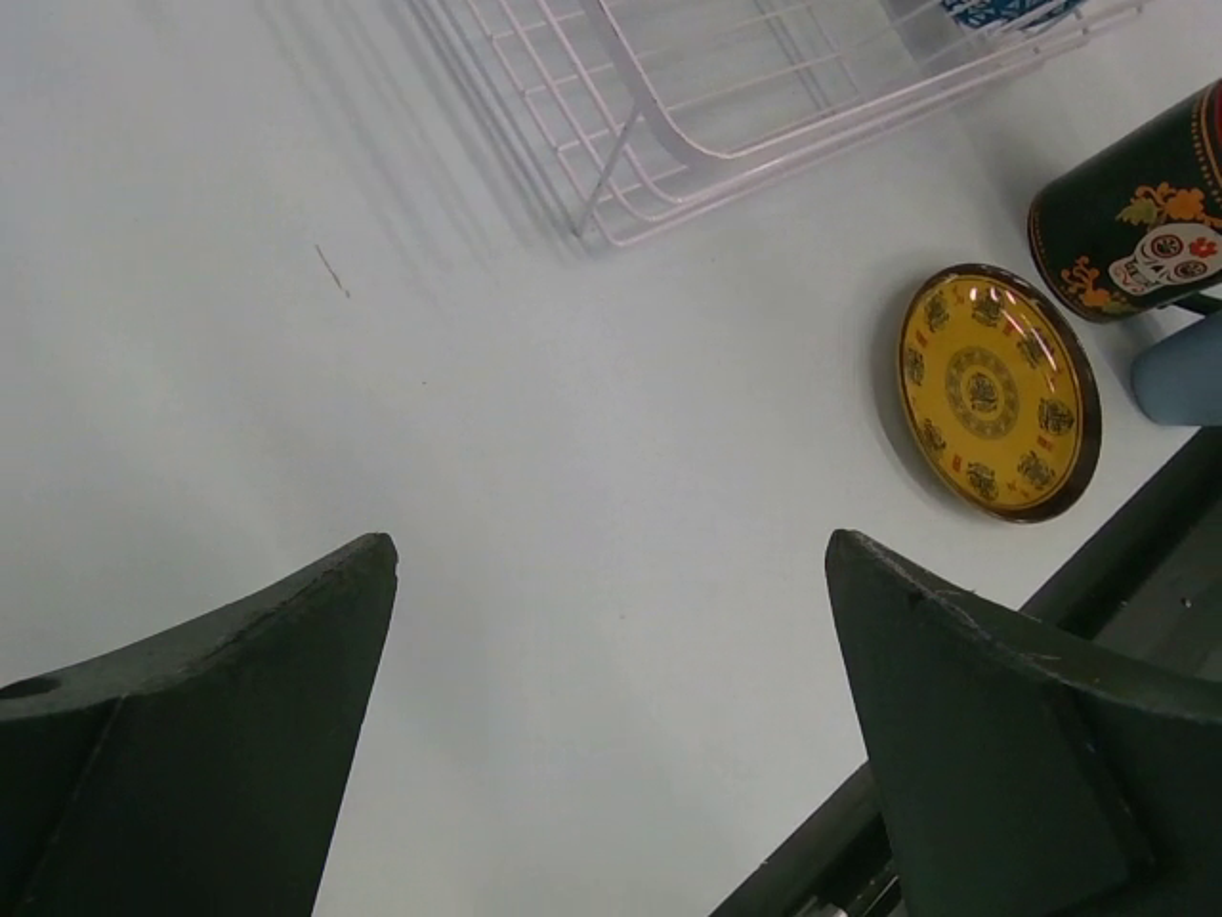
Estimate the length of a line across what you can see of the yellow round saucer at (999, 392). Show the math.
Actual size ≈ 15.0 cm
Edges: (939, 273), (1058, 512)
Size in pixels = sqrt((1058 - 939)^2 + (512 - 273)^2) = 267 px
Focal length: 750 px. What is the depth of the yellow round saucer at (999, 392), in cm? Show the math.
Distance = focal length * actual size / size in pixels = 750 * 15.0 / 267 = 42.1 cm
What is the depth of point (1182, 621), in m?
0.457
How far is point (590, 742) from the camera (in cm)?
30.9
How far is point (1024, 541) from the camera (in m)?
0.421
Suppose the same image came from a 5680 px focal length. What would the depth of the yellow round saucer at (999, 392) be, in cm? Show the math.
Distance = focal length * actual size / size in pixels = 5680 * 15.0 / 267 = 319.1 cm
